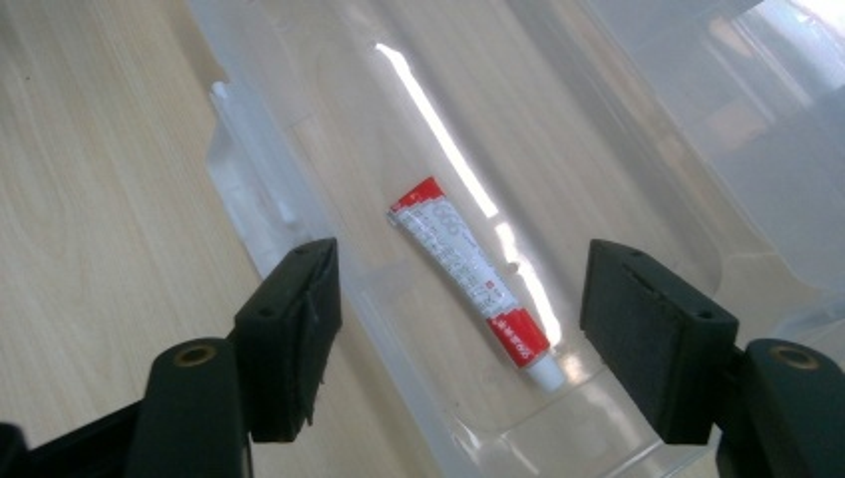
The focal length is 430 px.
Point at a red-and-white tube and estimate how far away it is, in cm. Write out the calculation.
Pixel: (423, 212)
Opposite edges: (409, 194), (550, 389)
Size in pixels = sqrt((550 - 409)**2 + (389 - 194)**2) = 241 px
Physical size ~ 12.6 cm
Depth = focal length * physical size / size in pixels = 430 * 12.6 / 241 = 22.5 cm
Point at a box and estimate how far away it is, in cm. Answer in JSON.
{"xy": [517, 98], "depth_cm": 26.4}
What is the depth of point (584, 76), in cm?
26.6
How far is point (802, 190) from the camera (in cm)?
25.3
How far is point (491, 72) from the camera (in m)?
0.267
